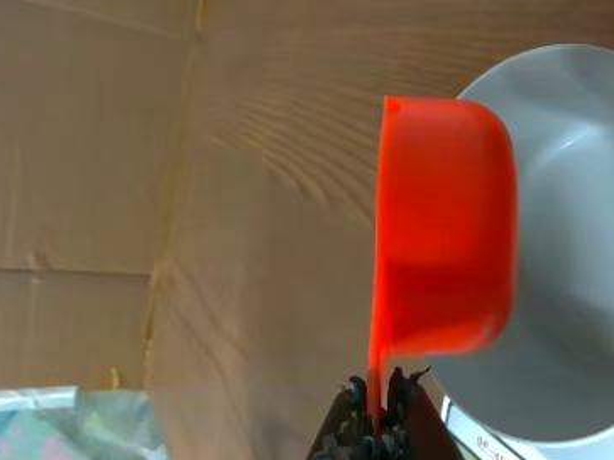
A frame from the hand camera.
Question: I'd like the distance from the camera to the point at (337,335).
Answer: approximately 419 mm

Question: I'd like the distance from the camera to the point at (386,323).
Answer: approximately 99 mm

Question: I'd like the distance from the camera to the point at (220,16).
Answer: approximately 769 mm

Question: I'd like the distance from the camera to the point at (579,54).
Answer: approximately 150 mm

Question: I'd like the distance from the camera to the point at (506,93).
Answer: approximately 182 mm

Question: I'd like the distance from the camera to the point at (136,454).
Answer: approximately 1044 mm

